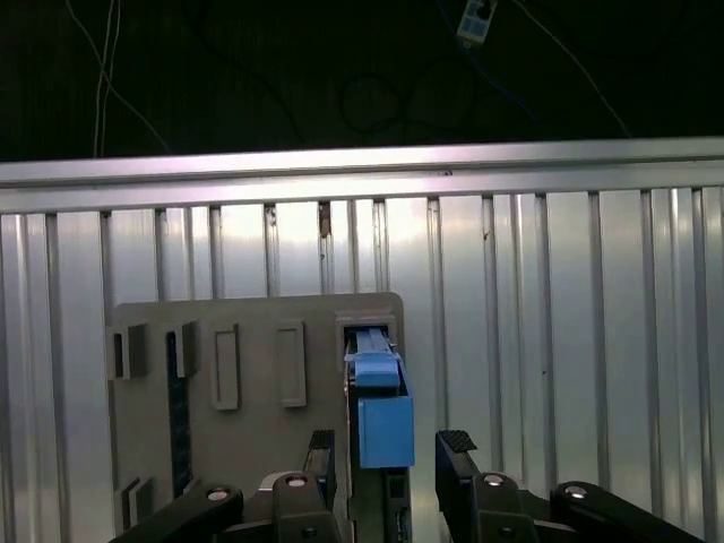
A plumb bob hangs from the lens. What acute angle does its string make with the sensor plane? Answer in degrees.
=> ~88°.
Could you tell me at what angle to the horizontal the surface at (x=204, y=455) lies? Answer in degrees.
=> ~1°.
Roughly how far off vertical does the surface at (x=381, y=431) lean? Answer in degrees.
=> ~88°.
